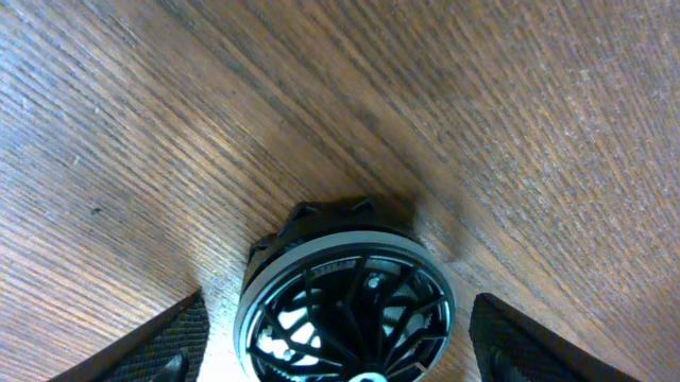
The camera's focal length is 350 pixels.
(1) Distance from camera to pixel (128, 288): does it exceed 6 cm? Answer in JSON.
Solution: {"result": true}
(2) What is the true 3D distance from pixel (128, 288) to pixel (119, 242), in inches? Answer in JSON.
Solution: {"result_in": 0.6}
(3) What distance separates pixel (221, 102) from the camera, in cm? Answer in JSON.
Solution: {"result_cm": 7.6}
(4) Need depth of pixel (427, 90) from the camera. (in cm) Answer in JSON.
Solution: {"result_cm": 8.3}
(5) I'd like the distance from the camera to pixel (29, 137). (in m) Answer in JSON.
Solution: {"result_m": 0.073}
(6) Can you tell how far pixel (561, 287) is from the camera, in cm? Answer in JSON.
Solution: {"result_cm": 11.8}
